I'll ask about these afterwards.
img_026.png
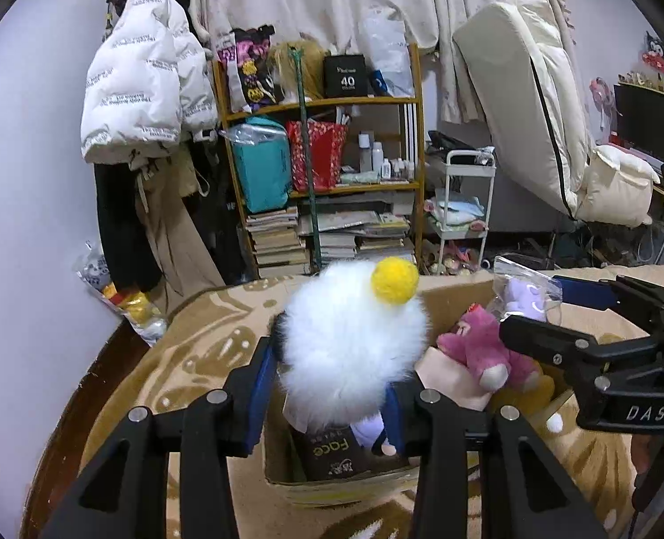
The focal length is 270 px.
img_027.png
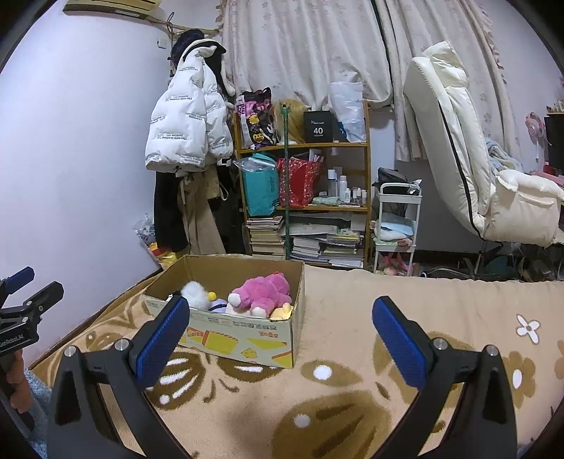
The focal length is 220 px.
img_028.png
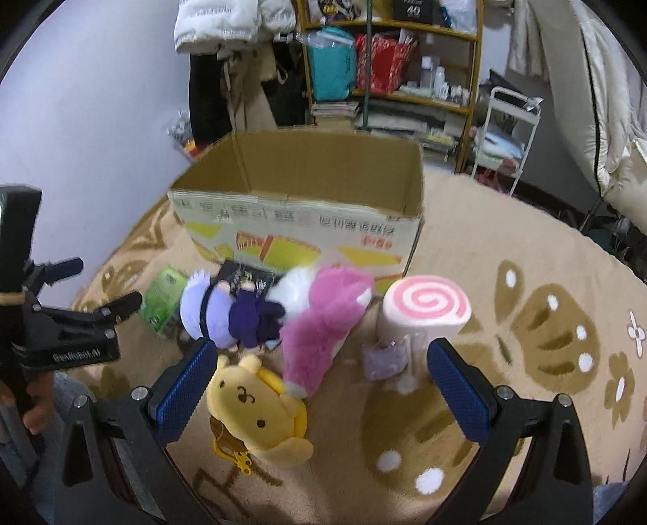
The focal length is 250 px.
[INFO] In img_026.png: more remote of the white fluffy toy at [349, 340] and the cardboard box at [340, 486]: The cardboard box.
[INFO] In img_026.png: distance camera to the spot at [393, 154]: 109 cm.
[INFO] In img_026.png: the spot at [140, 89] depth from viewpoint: 43 cm.
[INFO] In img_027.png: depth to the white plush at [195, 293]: 32 cm.
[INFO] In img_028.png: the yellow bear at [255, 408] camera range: 16 cm.
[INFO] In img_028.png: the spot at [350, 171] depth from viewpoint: 29 cm.
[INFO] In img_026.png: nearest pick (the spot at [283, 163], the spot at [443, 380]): The spot at [443, 380].
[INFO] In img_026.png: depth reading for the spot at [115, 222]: 64 cm.
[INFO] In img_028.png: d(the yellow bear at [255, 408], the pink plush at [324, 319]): 9 cm.
